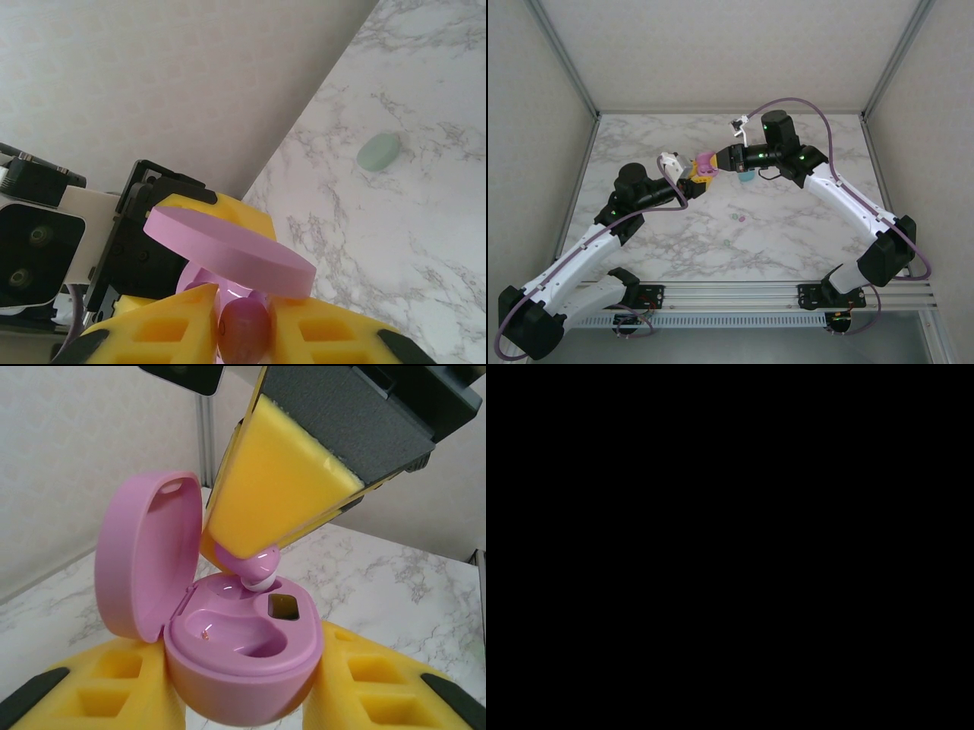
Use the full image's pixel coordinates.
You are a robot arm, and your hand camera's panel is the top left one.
Operator: Can you tell how much farther the camera is from the mint green oval case at pixel column 379, row 152 than from the pink earbud at pixel column 245, row 328 in cm? Just the number.
Robot: 34.6
Operator: Can you tell how much farther the camera is from pixel column 461, row 73 than from pixel column 461, row 246 in cm? Just the number.
Robot: 6.9
Operator: Can you tell how much farther the camera is from pixel column 211, row 80 than from pixel column 323, row 210 in cm? Just the number.
Robot: 11.1
Operator: Can you tell how much farther the camera is from pixel column 66, row 146 than from pixel column 389, row 196 in cm? Just the number.
Robot: 16.3
Operator: What's the depth of pixel column 107, row 120 in this frame in cm? Just the number.
Robot: 58.0
